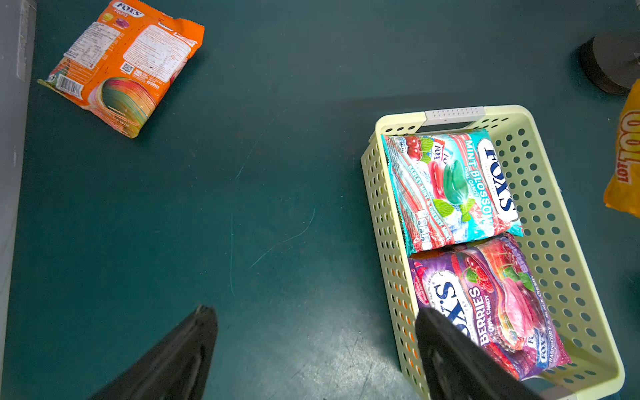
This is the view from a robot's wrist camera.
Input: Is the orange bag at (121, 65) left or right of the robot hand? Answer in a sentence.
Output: To reach the orange bag at (121, 65), the hand has to go left.
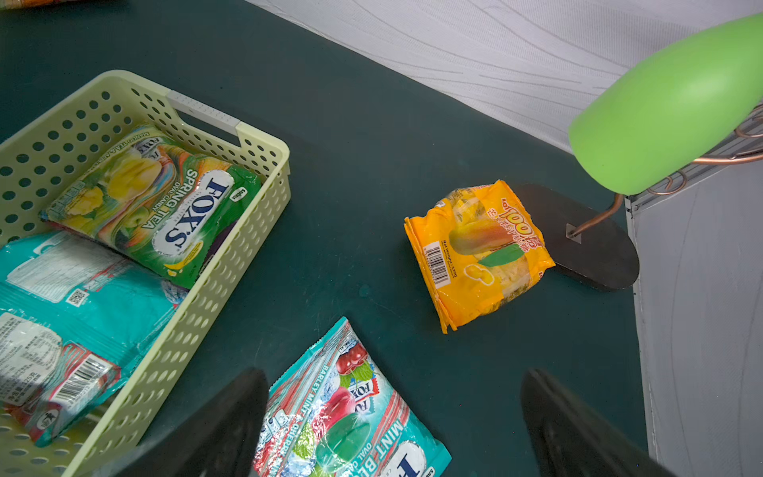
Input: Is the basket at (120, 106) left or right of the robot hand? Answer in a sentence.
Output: To reach the basket at (120, 106), the hand has to go left.
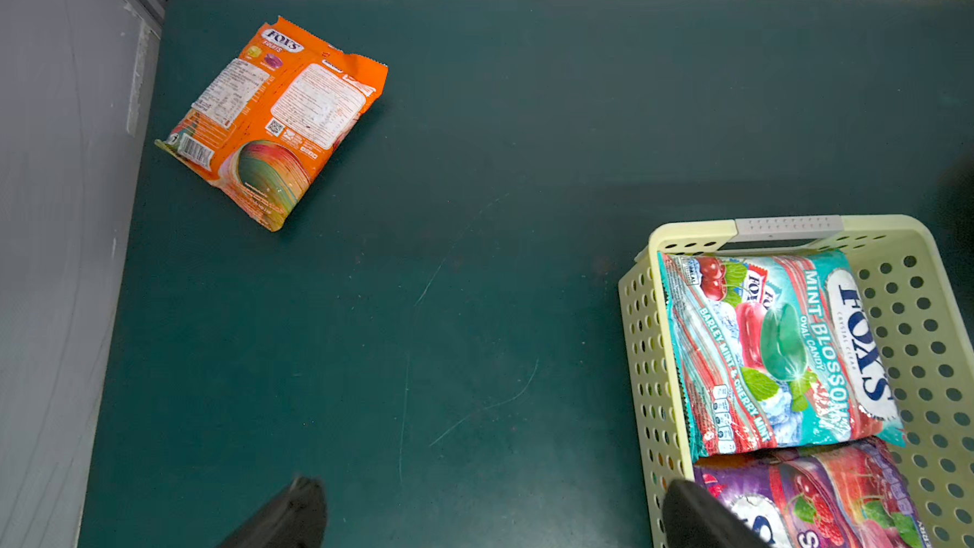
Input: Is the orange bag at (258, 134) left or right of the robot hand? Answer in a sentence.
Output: To reach the orange bag at (258, 134), the hand has to go left.
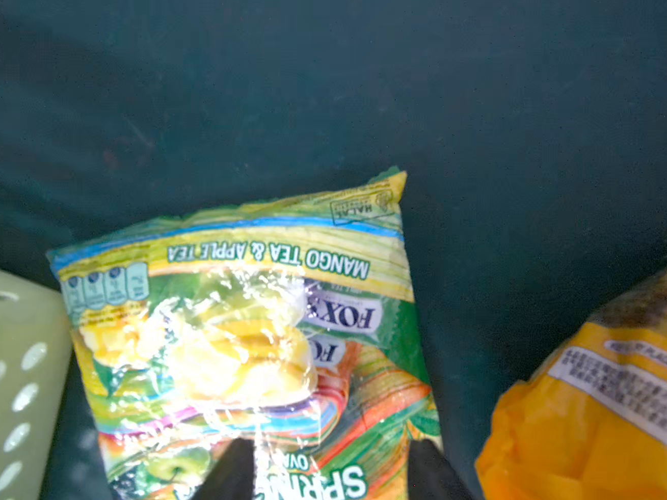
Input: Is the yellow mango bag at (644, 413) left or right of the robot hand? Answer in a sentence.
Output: To reach the yellow mango bag at (644, 413), the hand has to go right.
